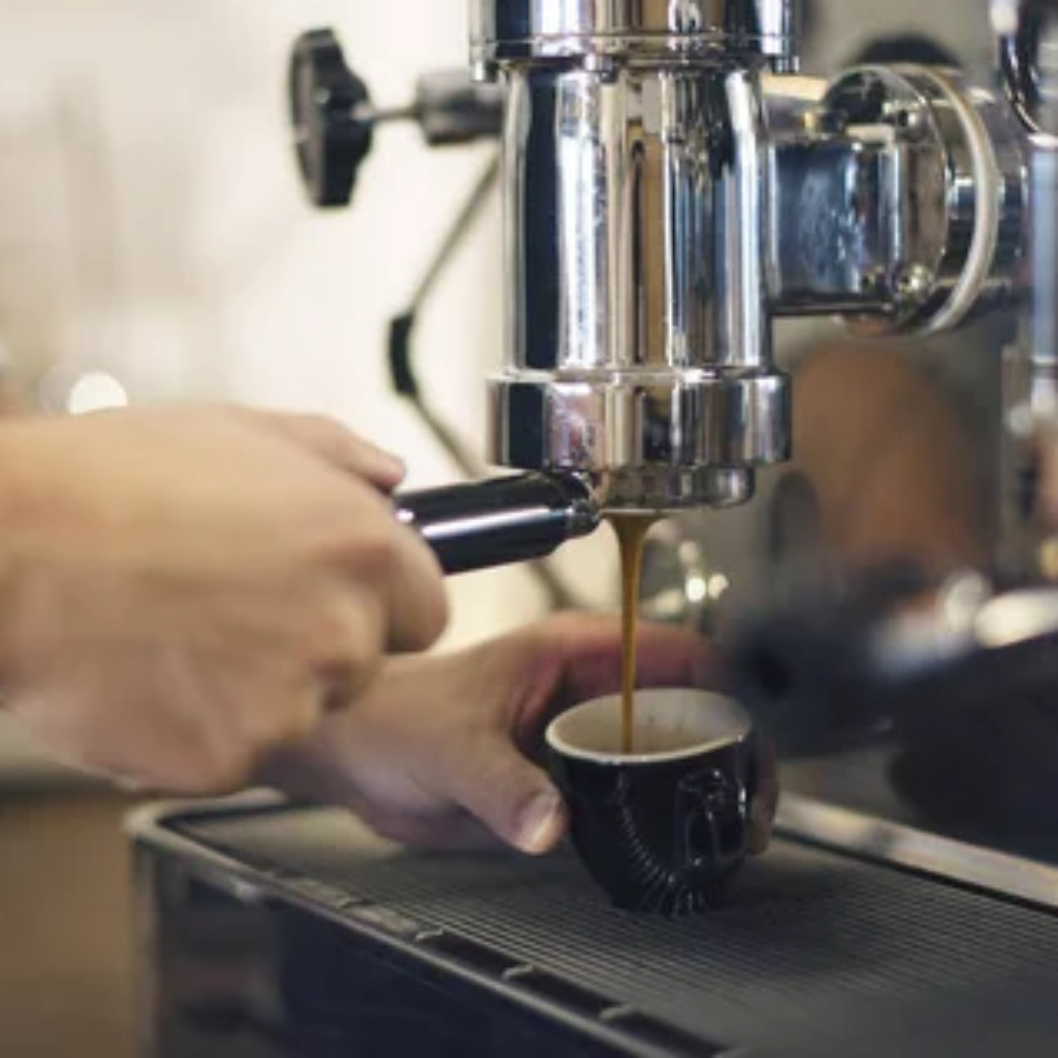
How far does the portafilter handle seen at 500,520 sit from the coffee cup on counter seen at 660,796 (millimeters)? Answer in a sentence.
The direct distance between the coffee cup on counter seen at 660,796 and the portafilter handle seen at 500,520 works out to 120 mm.
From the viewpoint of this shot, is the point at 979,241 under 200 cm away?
yes
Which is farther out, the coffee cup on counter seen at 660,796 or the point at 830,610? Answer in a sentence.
When the coffee cup on counter seen at 660,796 and the point at 830,610 are compared by camera distance, the farther is the point at 830,610.
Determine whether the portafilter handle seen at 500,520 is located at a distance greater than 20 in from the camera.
yes
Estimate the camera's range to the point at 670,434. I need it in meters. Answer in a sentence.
From the lens, the point at 670,434 is about 0.97 m away.
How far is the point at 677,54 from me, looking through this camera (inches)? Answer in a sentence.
The point at 677,54 lies at roughly 39 in from the camera.
